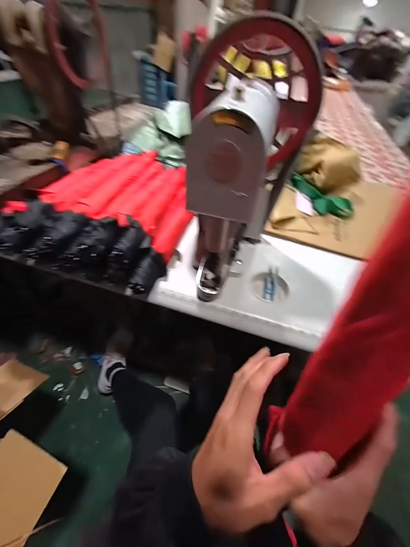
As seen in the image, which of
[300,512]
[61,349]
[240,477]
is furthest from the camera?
[61,349]

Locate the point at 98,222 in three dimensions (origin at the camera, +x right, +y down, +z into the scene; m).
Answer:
(-0.238, -0.114, 0.531)

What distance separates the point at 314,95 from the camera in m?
0.456

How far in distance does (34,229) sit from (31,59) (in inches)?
22.60

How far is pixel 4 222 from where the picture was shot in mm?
632

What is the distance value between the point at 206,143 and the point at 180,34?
6.031 feet

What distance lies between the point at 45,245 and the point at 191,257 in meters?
0.340

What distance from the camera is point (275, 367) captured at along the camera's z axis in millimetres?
230

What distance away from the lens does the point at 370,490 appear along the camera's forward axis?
0.700ft

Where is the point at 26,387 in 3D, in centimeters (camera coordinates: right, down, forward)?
(-48.9, 31.2, 63.7)

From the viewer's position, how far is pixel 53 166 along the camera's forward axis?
0.766m

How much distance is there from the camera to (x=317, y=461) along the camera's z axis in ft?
0.627

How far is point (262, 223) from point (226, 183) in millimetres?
319

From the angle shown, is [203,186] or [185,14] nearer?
[203,186]

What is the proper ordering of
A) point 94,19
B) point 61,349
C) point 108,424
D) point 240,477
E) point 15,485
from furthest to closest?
1. point 61,349
2. point 108,424
3. point 94,19
4. point 15,485
5. point 240,477

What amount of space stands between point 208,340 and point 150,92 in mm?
1819

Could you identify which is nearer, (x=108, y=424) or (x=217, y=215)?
(x=217, y=215)

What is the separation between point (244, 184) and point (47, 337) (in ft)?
4.193

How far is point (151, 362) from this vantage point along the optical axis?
1078 mm

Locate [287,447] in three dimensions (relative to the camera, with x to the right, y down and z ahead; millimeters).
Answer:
(87, 184, 245)

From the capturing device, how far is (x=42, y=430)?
902mm

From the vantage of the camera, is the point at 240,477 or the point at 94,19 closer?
the point at 240,477

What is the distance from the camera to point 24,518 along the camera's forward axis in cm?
40.6
